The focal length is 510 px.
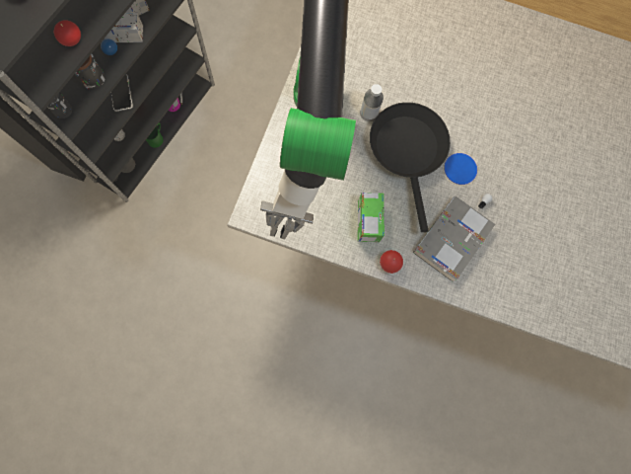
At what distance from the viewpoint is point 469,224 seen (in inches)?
57.55

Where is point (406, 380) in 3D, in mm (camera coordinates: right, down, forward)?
(409, 642, 2288)

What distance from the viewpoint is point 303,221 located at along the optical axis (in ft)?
3.374

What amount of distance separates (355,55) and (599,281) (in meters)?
0.994

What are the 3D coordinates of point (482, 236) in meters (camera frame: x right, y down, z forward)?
(0.475, -0.001, 1.455)

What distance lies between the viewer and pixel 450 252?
1439 millimetres

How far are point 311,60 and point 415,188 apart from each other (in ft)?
2.228

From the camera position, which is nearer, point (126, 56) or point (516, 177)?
point (516, 177)

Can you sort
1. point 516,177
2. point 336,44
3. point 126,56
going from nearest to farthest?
1. point 336,44
2. point 516,177
3. point 126,56

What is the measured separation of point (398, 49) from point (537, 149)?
53.2 cm

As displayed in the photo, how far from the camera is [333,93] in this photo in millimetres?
869

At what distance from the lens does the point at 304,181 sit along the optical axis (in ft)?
2.971

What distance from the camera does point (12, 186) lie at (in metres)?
2.409

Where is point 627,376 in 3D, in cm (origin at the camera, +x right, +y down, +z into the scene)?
(142.4, 63.7, 234.2)

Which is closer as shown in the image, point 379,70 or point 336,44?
point 336,44

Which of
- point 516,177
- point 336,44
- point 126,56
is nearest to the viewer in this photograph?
point 336,44

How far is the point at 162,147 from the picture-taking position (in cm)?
247.8

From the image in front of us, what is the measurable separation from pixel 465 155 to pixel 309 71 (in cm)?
81.9

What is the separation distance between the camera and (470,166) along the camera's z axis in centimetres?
153.8

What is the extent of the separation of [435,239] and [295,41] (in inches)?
65.22

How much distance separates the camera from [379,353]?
7.581 feet

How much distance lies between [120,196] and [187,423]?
1054 millimetres

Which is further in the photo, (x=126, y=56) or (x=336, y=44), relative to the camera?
(x=126, y=56)
